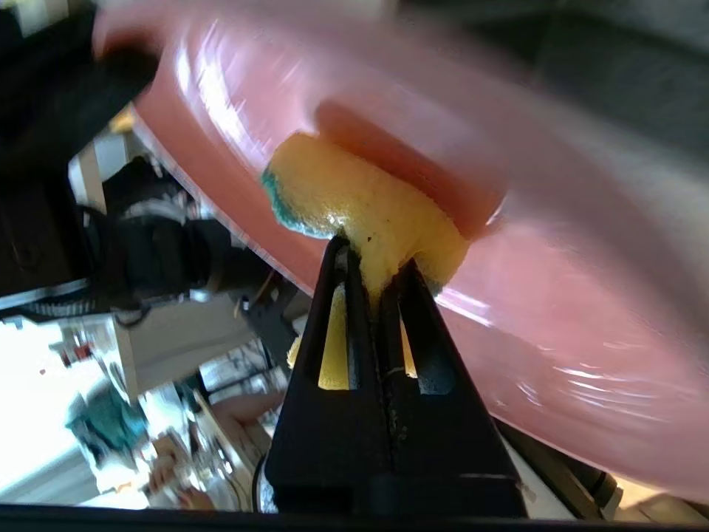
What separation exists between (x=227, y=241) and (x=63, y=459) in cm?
423.0

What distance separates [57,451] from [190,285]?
416.6cm

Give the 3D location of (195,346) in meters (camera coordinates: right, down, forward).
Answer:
(-0.535, 0.269, 1.570)

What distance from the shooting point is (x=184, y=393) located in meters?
1.891

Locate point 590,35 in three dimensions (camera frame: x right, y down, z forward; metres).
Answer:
(0.189, -0.186, 0.398)

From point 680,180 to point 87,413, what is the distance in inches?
169.83

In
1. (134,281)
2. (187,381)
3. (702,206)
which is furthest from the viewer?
(187,381)

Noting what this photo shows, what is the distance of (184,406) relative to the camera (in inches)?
75.63

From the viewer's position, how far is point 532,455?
1.358ft

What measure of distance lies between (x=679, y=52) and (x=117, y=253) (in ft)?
1.506

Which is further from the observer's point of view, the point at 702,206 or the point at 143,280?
the point at 143,280

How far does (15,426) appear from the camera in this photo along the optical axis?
10.988ft

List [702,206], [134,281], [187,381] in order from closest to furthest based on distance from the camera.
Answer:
[702,206] < [134,281] < [187,381]

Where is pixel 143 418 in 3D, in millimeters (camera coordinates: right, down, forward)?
(-1697, 1223, 3728)

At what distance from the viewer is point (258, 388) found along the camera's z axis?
236.3cm

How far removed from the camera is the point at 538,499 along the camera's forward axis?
377 millimetres

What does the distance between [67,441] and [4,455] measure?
438 mm

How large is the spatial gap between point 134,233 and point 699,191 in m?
0.380

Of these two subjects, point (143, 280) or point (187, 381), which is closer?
point (143, 280)

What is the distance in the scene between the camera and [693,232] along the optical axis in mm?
232

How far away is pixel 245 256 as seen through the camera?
47.4 centimetres

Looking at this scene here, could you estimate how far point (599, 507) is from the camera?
16.31 inches
